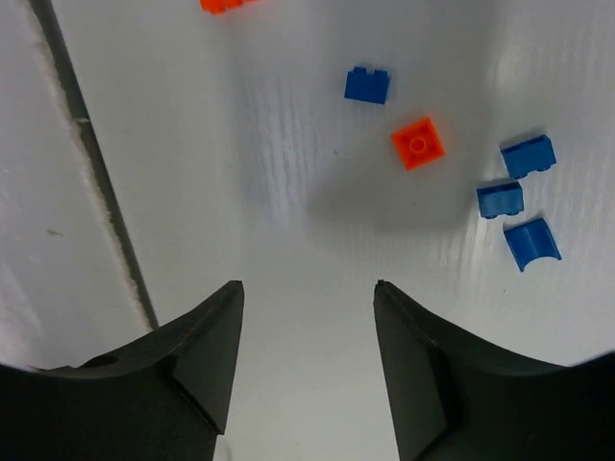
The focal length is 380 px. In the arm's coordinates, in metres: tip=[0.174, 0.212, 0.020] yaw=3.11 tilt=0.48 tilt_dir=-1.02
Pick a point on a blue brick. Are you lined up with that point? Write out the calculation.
Blue brick: at (367, 85)
Spot straight below the gripper: (330, 244)
Error right in the picture ≈ 0.015 m
Error up in the picture ≈ 0.074 m
Picture right, in the arm's axes = (cos(yaw), sin(yaw)) = (cos(3.11), sin(3.11)) = (-1.000, 0.032)
Picture up, in the arm's axes = (-sin(yaw), cos(yaw)) = (-0.032, -1.000)
Move = error right * picture right + error up * picture up = 0.015 * (-1.000, 0.032) + 0.074 * (-0.032, -1.000) = (-0.017, -0.074) m
New position = tip + move = (0.174, 0.212) + (-0.017, -0.074) = (0.157, 0.138) m
Length of the move = sqrt((-0.017)^2 + (-0.074)^2) = 0.076 m
Lined up (within 0.02 m)? 0.076 >= 0.02, so no
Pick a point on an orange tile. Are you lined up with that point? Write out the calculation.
Orange tile: at (418, 143)
Spot straight below the gripper: (330, 244)
Error right in the picture ≈ 0.035 m
Error up in the picture ≈ 0.052 m
Picture right, in the arm's axes = (cos(yaw), sin(yaw)) = (cos(3.11), sin(3.11)) = (-1.000, 0.032)
Picture up, in the arm's axes = (-sin(yaw), cos(yaw)) = (-0.032, -1.000)
Move = error right * picture right + error up * picture up = 0.035 * (-1.000, 0.032) + 0.052 * (-0.032, -1.000) = (-0.037, -0.051) m
New position = tip + move = (0.174, 0.212) + (-0.037, -0.051) = (0.137, 0.161) m
Length of the move = sqrt((-0.037)^2 + (-0.051)^2) = 0.063 m
Lined up (within 0.02 m)? 0.063 >= 0.02, so no
